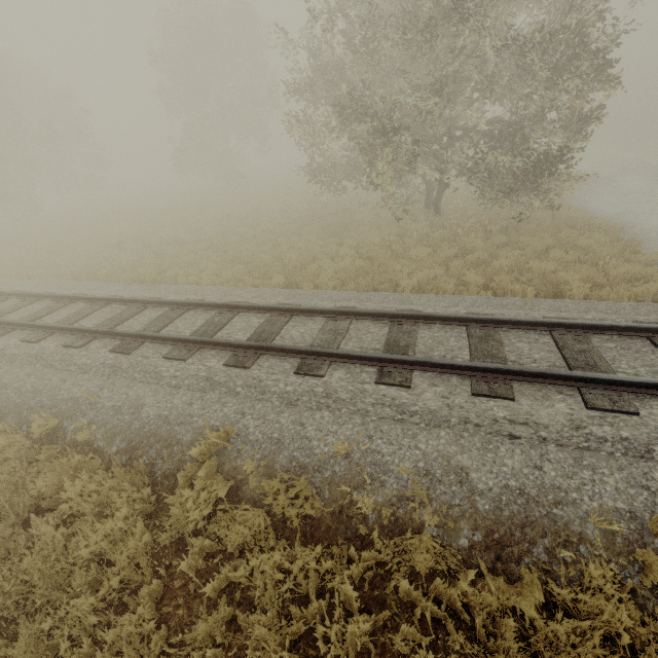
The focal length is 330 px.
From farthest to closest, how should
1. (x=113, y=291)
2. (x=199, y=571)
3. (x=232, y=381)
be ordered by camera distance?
(x=113, y=291) → (x=232, y=381) → (x=199, y=571)

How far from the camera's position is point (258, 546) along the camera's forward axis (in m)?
3.90

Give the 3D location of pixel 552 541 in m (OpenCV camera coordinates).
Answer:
(2.26, 2.15, 3.32)

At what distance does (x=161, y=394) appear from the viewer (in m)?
5.72

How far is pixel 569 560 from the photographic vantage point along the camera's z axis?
3.24 meters

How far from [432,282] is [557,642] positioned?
24.4 ft

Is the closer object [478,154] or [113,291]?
[113,291]

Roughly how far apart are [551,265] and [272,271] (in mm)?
8342

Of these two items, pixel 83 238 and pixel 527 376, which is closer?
pixel 527 376

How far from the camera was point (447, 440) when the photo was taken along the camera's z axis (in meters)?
4.30

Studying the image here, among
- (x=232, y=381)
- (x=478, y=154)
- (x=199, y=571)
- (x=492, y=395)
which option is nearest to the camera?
(x=199, y=571)

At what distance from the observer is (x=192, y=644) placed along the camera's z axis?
124 inches

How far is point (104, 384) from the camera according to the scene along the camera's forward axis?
6.16 m

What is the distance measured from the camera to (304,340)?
6.50m

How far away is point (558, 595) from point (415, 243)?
398 inches

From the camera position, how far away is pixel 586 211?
1407cm

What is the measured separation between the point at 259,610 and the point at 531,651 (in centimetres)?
237

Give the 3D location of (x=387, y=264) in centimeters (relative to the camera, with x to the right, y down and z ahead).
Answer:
(183, -202, 1036)

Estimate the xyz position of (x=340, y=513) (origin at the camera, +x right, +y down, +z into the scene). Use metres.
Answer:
(0.14, 2.20, 3.93)

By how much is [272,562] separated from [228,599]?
2.23 ft

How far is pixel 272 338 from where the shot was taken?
6.60m

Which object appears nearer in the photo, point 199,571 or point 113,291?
point 199,571
